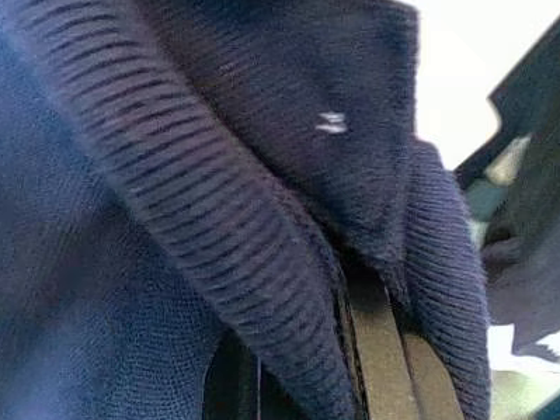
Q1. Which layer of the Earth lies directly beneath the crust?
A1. The mantle lies directly beneath the Earth's crust.

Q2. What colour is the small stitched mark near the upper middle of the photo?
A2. The small stitched mark is white.

Q3. Of the two, the surface at [295, 401] and the surface at [171, 326], which is closest to the camera? Reply in plain English.
A3. The surface at [295, 401] is closer to the camera.

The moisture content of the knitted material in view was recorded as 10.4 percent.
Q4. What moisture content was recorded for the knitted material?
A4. The recorded moisture content was 10.4 percent.

Q5. Work out how far the surface at [295, 401] is from the ribbed cloth seen at [163, 205]. Reply in plain English.
A5. Just about 27 mm.

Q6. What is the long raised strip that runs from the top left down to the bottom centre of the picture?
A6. It is a ribbed knit band of a garment or similar cloth item.

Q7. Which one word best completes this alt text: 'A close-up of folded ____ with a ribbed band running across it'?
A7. Fabric

